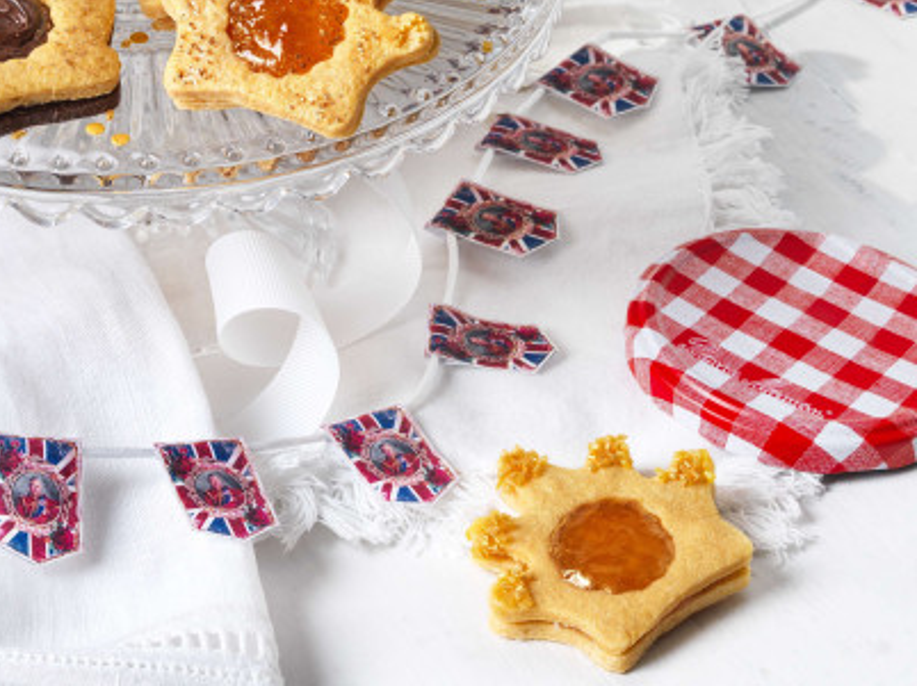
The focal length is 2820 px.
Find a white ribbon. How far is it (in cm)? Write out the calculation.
Position in the image: (306, 311)
Edge pixels: (226, 427), (402, 190)
Apparent span = √((402 − 226)² + (427 − 190)²) = 295 px
True span ≈ 7.3 cm
Distance = focal length × true span ÷ apparent span = 2820 × 7.3 ÷ 295 = 69.8 cm
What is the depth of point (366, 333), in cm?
70.5
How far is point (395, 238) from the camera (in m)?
0.729
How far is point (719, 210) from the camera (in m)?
0.739
